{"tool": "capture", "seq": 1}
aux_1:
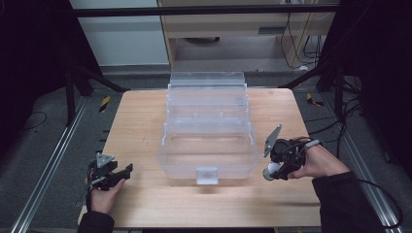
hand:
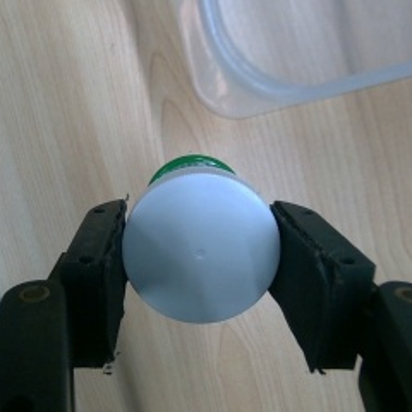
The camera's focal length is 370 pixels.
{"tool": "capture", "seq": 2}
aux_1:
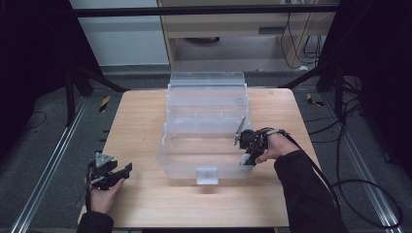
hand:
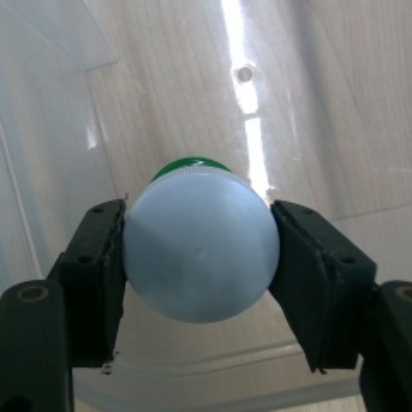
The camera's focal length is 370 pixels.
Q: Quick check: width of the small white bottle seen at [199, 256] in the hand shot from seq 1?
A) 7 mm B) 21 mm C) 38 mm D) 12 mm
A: C
